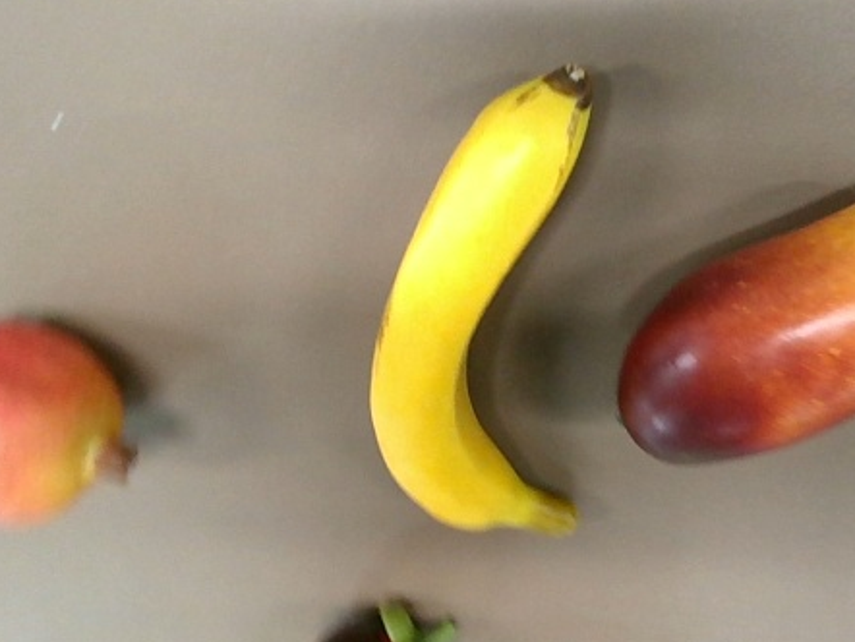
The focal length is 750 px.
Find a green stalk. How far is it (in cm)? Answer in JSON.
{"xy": [403, 627], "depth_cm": 36.9}
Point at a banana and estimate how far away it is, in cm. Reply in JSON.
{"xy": [461, 308], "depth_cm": 24.8}
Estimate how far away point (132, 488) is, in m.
0.36
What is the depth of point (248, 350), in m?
0.31
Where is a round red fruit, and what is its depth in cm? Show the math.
Pixel: (0, 422)
Opposite edges: (15, 320), (15, 525)
Apparent span = 525 - 320 = 205 px
True span ≈ 8.1 cm
Depth = focal length · true span / apparent span = 750 · 8.1 / 205 = 29.6 cm
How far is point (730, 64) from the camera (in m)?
0.23
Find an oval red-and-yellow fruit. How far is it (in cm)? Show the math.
Pixel: (796, 327)
Opposite edges: (758, 242), (834, 424)
Apparent span = √((834 - 758)² + (424 - 242)²) = 197 px
True span ≈ 6.3 cm
Depth = focal length · true span / apparent span = 750 · 6.3 / 197 = 24.0 cm
